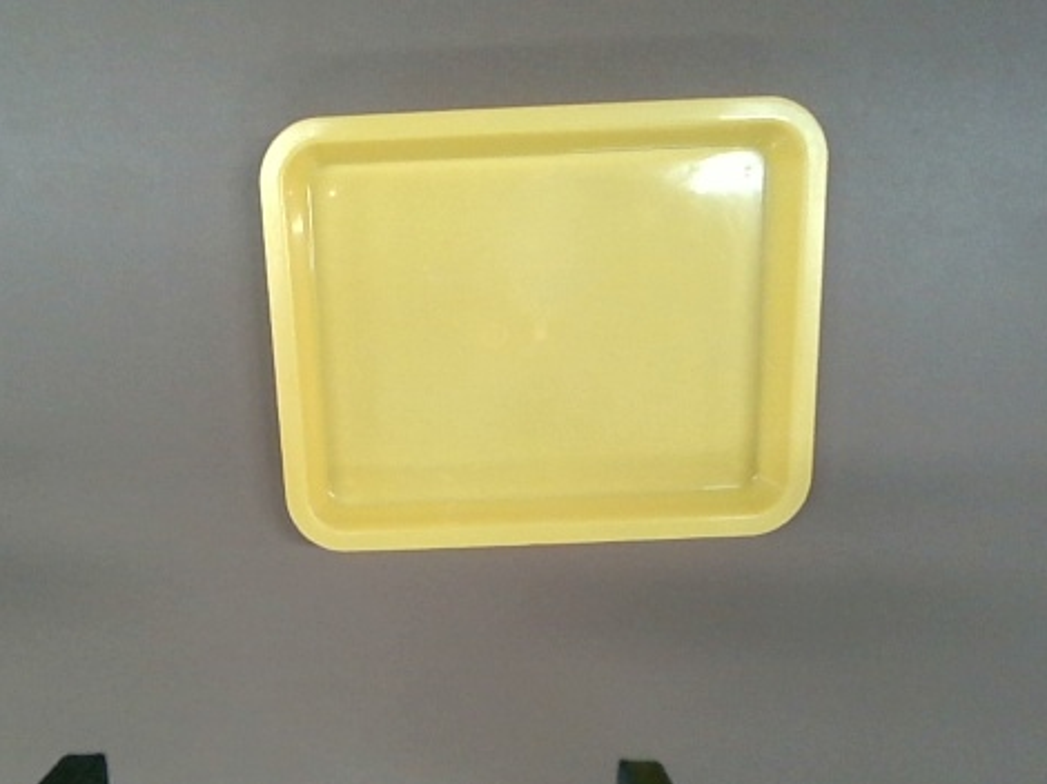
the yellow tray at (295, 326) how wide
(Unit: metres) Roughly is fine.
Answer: 0.33 metres
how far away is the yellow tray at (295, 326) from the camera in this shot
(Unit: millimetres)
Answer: 528 millimetres
